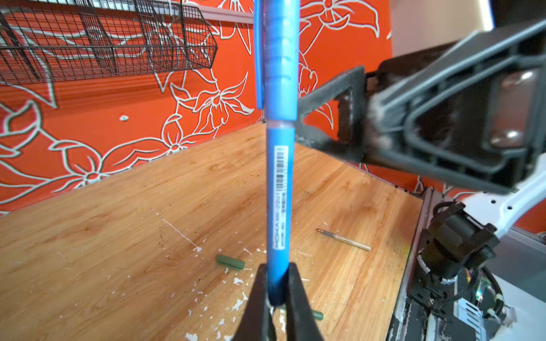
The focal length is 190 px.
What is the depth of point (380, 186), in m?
0.622
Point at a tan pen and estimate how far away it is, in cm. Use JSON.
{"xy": [344, 239], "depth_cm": 44.4}
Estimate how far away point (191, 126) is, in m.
0.714
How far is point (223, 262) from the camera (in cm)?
37.6
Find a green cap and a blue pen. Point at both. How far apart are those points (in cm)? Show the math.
Green cap: pixel (230, 262), depth ≈ 37.4 cm
Blue pen: pixel (279, 192), depth ≈ 7.8 cm
Difference across the image ≈ 19.3 cm
Depth difference = 37.4 - 7.8 = 29.6 cm
Total distance = √(difference across the image² + depth difference²) = √(19.3² + 29.6²) = 35.3 cm
